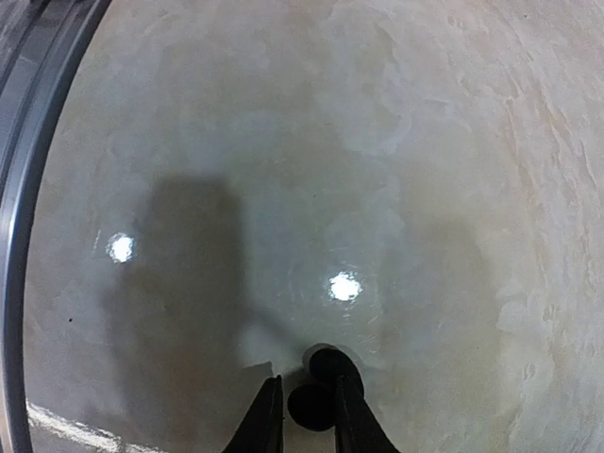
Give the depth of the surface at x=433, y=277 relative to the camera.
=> Roughly 11.1 centimeters.
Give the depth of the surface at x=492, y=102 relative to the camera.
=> Roughly 12.5 centimeters.
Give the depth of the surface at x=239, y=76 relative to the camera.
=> Roughly 11.4 centimeters.
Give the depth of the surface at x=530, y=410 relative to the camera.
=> Roughly 10.8 centimeters.
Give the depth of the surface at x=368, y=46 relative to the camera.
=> Roughly 12.1 centimeters.
